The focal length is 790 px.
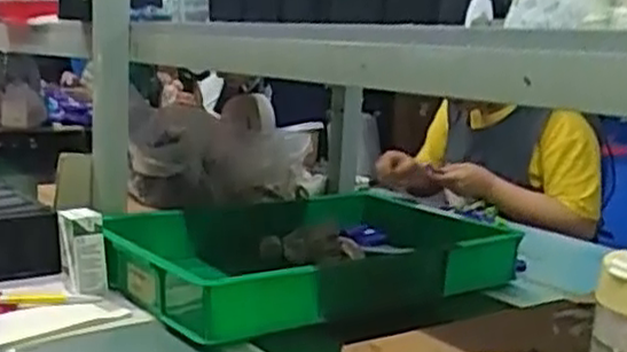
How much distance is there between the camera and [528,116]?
5.567 feet

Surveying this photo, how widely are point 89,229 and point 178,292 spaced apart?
0.154m

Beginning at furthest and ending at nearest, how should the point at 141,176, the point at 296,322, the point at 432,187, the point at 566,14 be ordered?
the point at 432,187
the point at 141,176
the point at 296,322
the point at 566,14

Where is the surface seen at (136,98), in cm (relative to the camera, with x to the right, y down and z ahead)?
(-32.8, -14.5, 146.4)

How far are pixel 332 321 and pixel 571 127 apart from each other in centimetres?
80.6

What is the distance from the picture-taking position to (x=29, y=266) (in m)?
1.125

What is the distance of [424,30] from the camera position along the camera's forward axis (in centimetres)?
68.4

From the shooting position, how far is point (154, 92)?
93.57 inches

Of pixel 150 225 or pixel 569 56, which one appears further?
pixel 150 225

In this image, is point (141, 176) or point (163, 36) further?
point (141, 176)

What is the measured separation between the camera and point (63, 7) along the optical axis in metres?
1.179

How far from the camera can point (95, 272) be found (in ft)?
3.416

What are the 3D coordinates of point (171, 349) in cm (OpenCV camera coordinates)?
(-16.1, 19.6, 88.0)

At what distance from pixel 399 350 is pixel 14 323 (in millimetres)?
478

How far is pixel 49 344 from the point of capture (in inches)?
34.61

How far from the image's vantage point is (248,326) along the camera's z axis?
3.020ft

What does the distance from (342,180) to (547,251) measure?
37.7 cm

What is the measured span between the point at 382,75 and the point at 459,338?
0.974ft

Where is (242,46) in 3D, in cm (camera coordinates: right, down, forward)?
(-7.9, -14.2, 87.6)

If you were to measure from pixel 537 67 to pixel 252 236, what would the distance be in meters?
0.786

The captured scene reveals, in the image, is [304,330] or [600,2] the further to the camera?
[304,330]

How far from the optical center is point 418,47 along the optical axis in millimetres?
692

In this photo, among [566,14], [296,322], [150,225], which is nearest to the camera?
[566,14]
